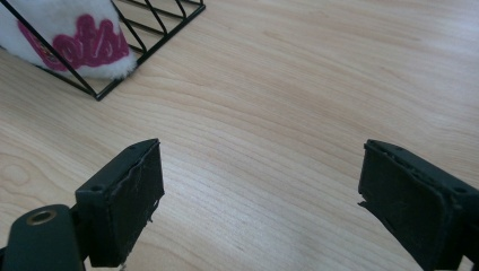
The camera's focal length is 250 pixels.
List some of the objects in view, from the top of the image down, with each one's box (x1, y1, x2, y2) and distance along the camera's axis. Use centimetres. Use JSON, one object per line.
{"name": "black wire basket", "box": [0, 0, 206, 100], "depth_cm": 26.4}
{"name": "white plush toy", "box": [0, 0, 136, 79], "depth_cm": 18.5}

